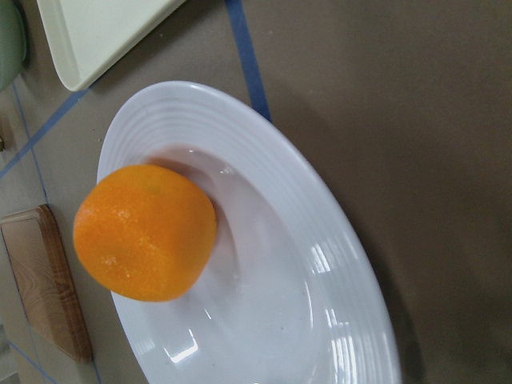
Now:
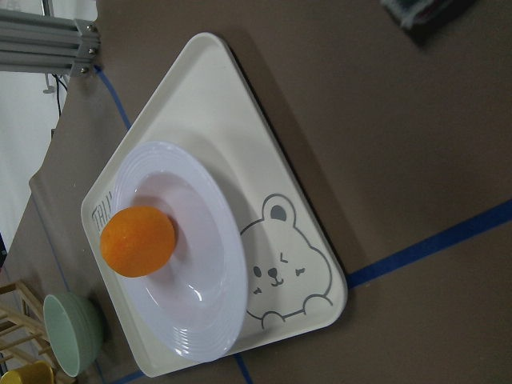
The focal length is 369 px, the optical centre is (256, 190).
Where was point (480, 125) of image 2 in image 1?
out of view
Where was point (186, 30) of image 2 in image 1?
out of view
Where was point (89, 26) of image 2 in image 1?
out of view
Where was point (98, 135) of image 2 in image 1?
out of view
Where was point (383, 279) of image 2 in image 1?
out of view
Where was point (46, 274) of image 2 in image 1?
out of view
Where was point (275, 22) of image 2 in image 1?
out of view
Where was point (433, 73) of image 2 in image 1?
out of view
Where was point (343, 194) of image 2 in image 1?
out of view
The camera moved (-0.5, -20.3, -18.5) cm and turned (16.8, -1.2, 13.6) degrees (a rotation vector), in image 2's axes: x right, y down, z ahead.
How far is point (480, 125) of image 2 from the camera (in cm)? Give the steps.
In image 1: out of view, so can't triangulate
Depth by eye ≈ 20.1 cm
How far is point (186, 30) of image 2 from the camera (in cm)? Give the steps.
In image 1: out of view, so can't triangulate
Depth by eye ≈ 34.6 cm
